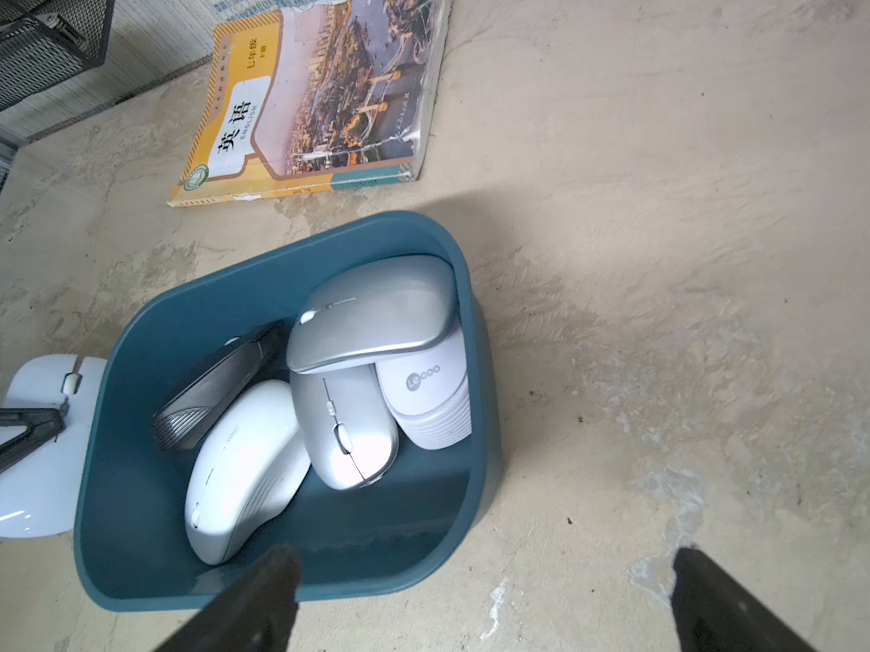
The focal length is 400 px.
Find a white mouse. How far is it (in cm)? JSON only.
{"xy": [253, 461], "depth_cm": 24.2}
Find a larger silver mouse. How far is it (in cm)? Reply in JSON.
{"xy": [347, 427], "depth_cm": 22.9}
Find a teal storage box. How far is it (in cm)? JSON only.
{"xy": [371, 537], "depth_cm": 23.0}
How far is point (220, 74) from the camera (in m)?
0.40
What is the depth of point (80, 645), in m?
0.28
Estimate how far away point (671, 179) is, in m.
0.23
